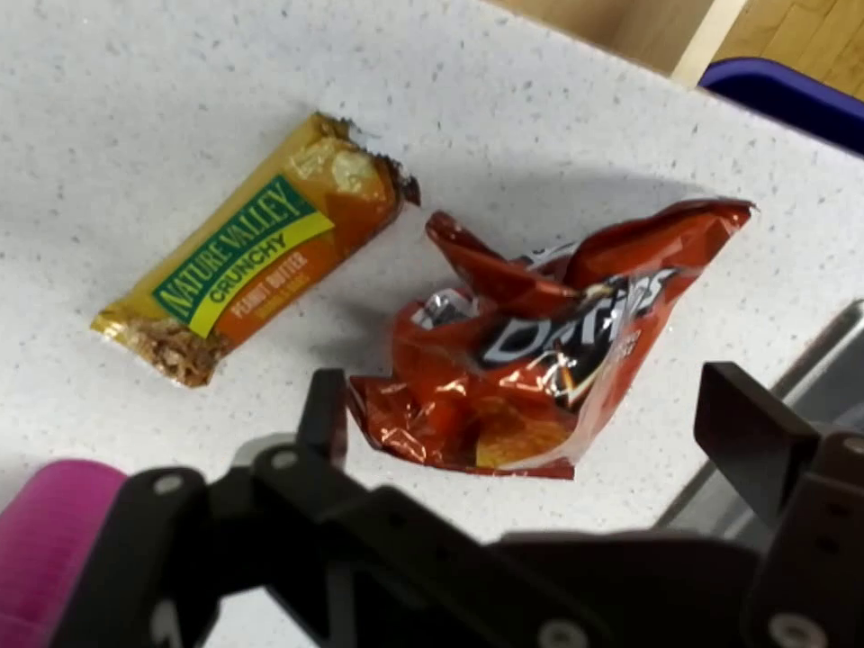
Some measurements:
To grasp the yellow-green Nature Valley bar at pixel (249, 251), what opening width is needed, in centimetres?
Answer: Best guess: 4.1 cm.
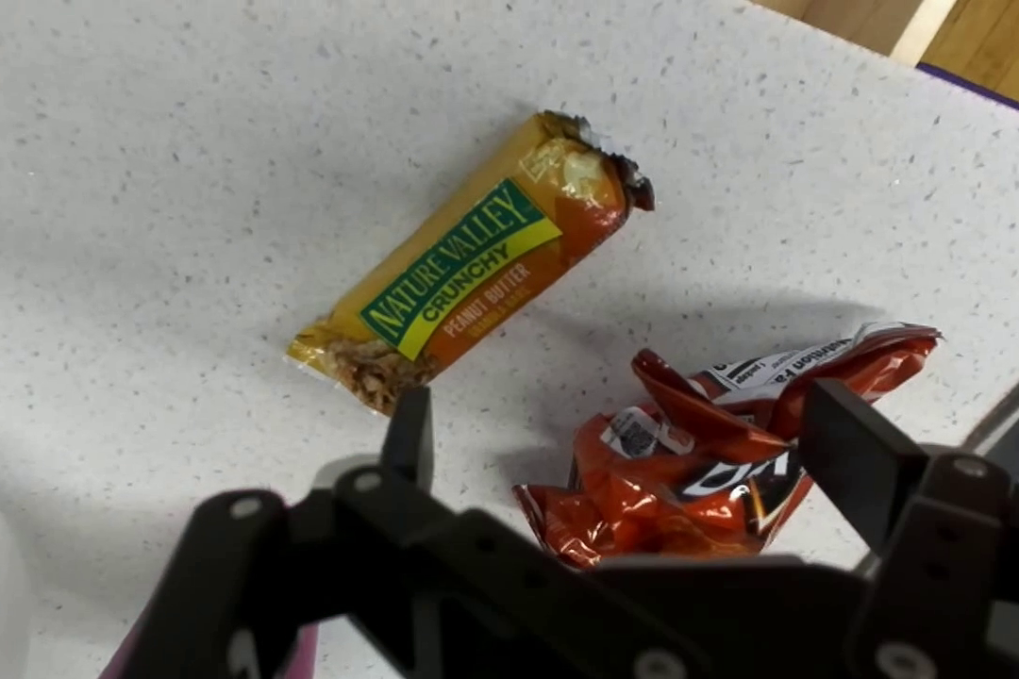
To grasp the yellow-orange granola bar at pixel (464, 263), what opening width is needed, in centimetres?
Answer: Best guess: 4.2 cm.
